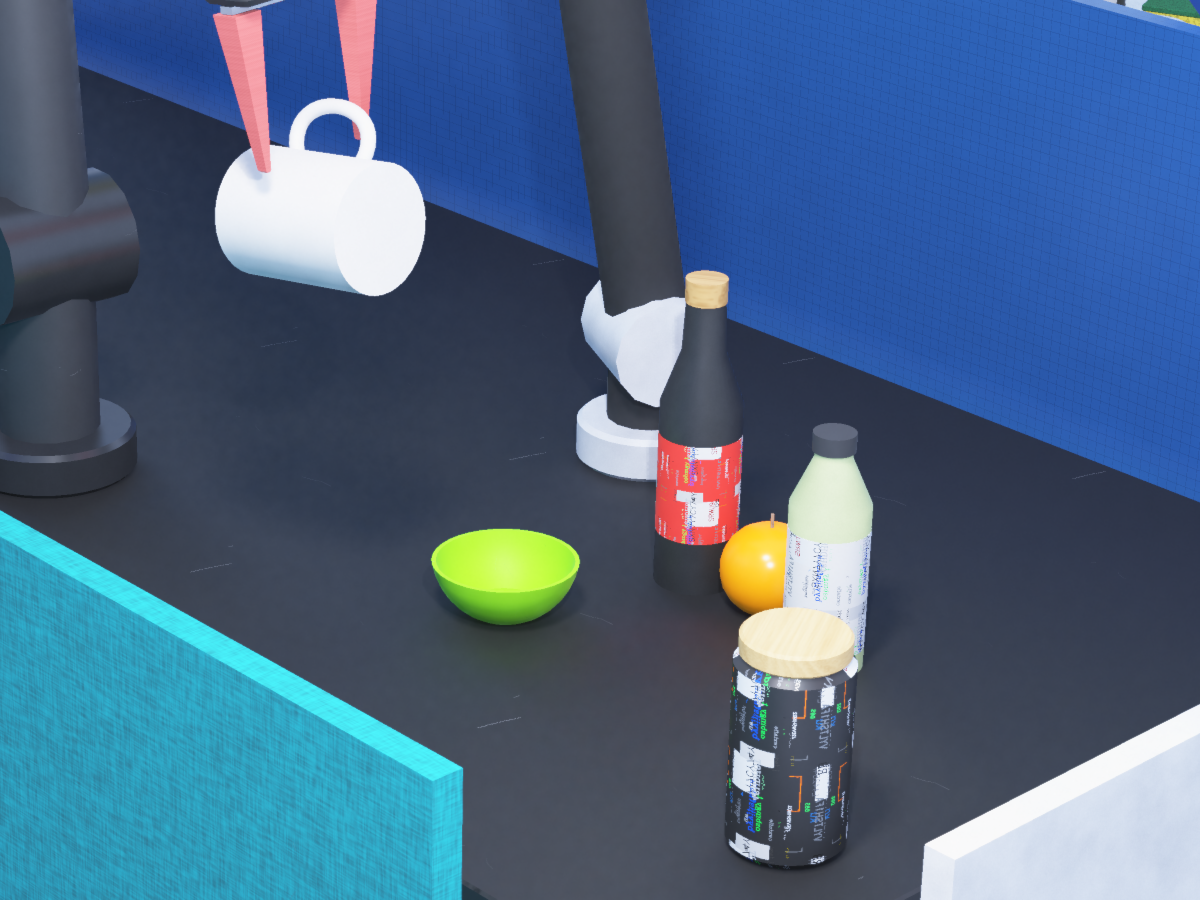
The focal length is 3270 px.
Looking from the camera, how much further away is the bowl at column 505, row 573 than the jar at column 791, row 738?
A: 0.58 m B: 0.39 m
B
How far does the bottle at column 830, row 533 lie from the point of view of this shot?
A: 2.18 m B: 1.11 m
A
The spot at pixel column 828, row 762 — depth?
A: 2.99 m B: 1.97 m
B
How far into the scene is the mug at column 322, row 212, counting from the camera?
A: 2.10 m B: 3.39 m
A
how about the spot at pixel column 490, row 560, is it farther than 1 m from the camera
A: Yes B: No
A
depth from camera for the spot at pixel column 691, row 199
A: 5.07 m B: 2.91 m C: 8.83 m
B
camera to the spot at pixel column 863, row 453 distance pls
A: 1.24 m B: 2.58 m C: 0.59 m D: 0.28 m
B
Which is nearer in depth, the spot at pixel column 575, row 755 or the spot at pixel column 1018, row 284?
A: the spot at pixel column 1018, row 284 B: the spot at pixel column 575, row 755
B
